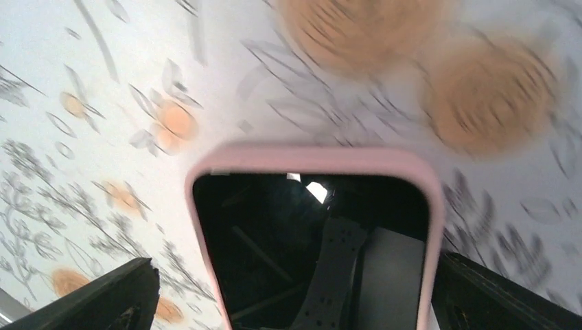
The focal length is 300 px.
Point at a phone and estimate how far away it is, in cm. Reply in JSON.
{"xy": [318, 219], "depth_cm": 9.5}
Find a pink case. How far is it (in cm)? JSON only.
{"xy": [375, 161], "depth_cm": 8.3}
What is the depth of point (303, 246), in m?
0.099
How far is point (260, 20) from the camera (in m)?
0.076
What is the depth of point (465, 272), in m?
0.081
